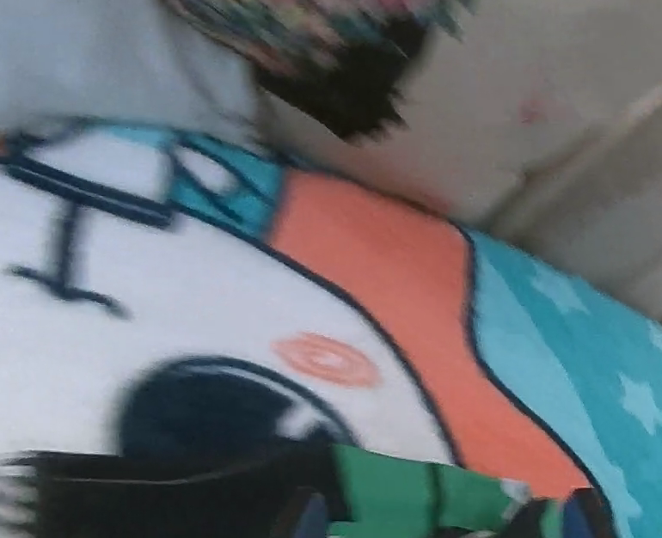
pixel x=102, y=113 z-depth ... 10.1 inches
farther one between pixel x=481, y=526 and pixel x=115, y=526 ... pixel x=481, y=526
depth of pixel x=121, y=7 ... 8.6 inches
